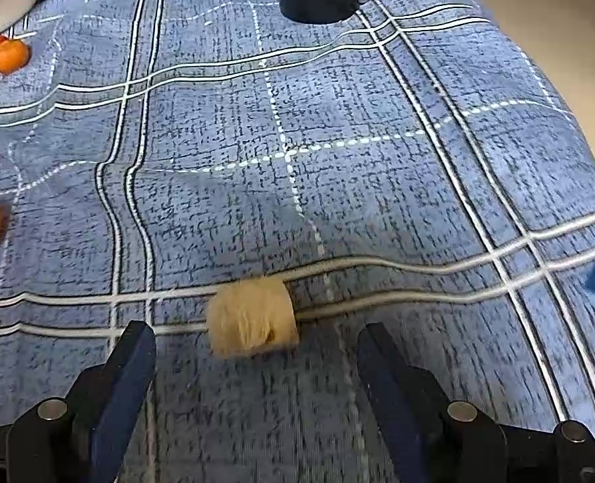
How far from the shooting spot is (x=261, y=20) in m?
0.24

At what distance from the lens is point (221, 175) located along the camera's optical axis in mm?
181

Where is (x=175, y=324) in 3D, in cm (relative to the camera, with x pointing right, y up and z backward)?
(-4.5, -3.2, -14.7)

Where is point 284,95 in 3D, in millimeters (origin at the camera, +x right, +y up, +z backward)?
(-6, 77, -205)

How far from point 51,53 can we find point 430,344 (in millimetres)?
300

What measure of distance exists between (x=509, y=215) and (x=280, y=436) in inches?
4.75

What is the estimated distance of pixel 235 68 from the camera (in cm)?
22.2

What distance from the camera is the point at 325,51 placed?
8.64 inches

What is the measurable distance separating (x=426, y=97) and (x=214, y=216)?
122mm

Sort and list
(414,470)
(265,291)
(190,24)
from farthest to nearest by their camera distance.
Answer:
(190,24)
(265,291)
(414,470)

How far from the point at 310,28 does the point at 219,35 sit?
60 millimetres

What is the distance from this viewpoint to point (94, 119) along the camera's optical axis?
211mm

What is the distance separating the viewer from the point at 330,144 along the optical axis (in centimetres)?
18.3

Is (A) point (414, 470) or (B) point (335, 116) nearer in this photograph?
(A) point (414, 470)

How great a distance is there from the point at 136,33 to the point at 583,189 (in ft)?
0.94

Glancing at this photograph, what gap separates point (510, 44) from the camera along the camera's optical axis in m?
0.20

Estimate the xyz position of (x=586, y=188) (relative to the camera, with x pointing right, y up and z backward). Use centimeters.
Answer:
(12.8, 2.1, -14.5)

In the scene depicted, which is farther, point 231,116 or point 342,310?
point 231,116

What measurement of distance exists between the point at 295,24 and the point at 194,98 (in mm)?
91

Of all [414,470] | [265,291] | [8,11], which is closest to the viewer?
[414,470]

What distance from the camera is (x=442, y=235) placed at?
157 millimetres

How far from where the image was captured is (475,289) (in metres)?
0.14
